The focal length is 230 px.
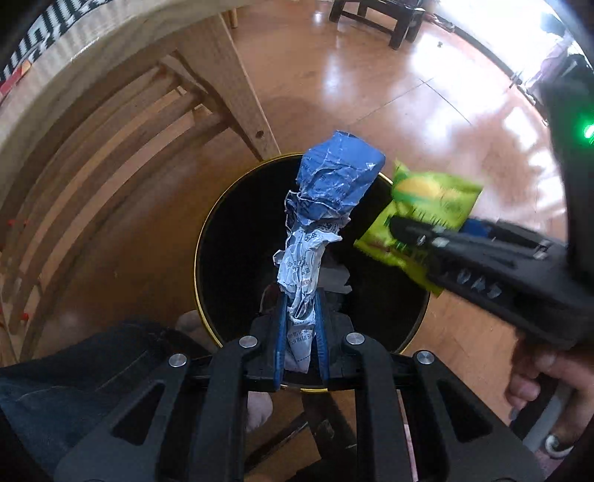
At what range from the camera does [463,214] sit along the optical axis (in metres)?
0.135

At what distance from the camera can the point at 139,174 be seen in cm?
24.4

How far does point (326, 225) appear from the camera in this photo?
107 millimetres

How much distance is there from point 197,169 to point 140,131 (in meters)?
0.291

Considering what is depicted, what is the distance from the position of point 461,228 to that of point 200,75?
0.846 feet

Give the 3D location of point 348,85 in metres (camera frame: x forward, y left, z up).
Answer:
(0.666, -0.180, 0.559)

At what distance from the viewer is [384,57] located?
0.764 metres

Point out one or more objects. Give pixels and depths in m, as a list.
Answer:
- crumpled blue-and-white plastic wrapper (327, 207): 0.100 m
- glossy brown wooden floor (353, 81): 0.675 m

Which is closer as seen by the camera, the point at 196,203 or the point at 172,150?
the point at 172,150

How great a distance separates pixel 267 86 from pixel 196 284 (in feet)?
2.312

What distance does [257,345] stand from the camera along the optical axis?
7.3 cm

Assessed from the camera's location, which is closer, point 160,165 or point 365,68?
point 160,165

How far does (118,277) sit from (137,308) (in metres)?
0.099

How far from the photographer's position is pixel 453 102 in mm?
711

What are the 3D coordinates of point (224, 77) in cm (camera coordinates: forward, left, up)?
(17.7, 7.3, 16.3)

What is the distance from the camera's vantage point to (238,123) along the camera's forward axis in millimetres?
254

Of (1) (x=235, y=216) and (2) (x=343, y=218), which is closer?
(2) (x=343, y=218)

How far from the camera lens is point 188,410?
50 mm
